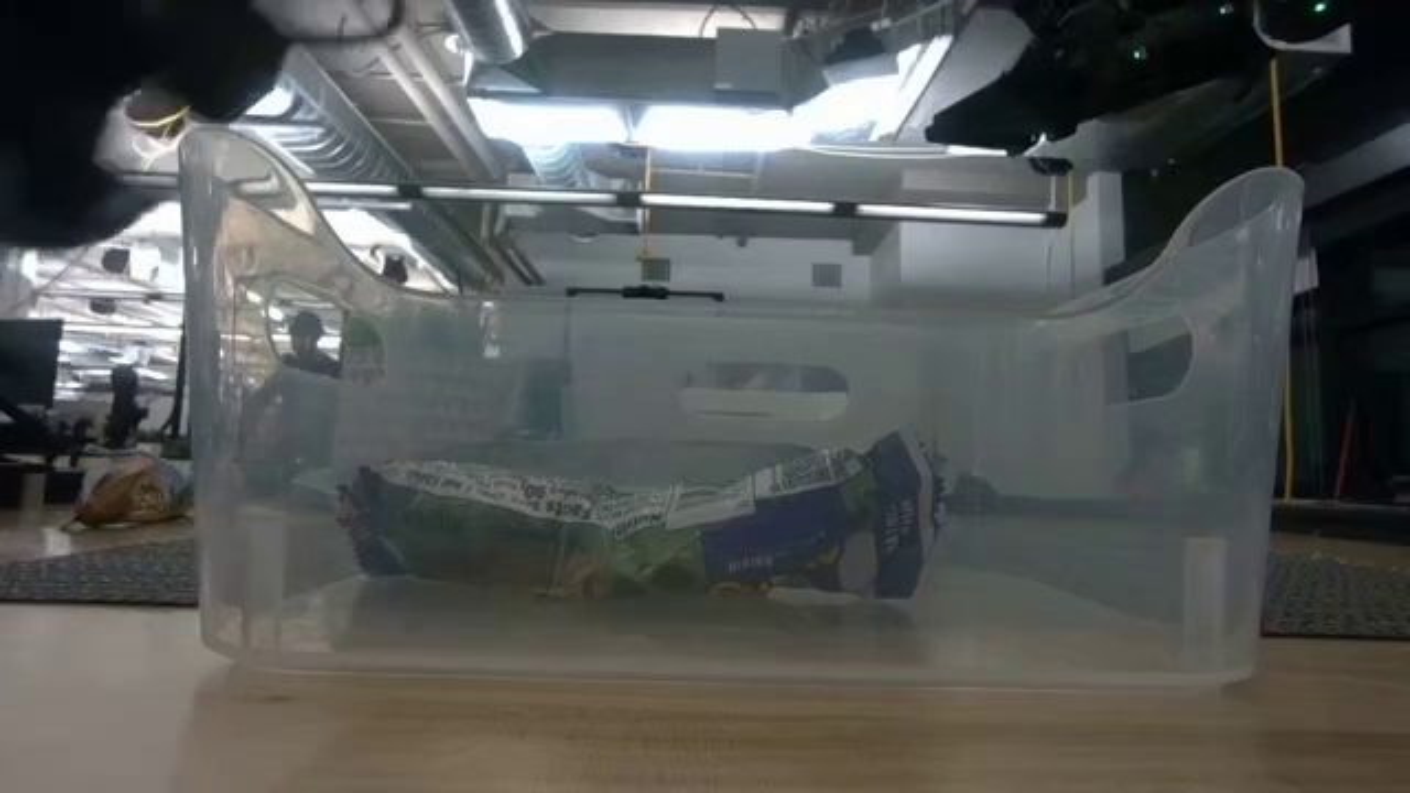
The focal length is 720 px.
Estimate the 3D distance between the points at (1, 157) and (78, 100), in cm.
3.1
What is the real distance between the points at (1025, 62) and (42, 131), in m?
0.512
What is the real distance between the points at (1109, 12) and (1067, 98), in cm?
5.6
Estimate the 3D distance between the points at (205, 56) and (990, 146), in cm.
49.9
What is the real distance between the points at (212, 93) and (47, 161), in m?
0.097
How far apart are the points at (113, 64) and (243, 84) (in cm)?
6.6
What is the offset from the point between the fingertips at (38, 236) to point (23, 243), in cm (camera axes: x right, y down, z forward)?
-0.4, 0.2, -0.1
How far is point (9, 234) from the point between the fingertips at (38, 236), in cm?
0.7
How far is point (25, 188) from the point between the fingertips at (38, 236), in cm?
1.6
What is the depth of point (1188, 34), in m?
0.478
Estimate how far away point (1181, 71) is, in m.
0.487
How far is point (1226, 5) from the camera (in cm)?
47.7
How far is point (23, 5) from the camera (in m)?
0.217
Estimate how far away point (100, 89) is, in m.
0.235
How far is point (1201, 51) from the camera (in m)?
0.480
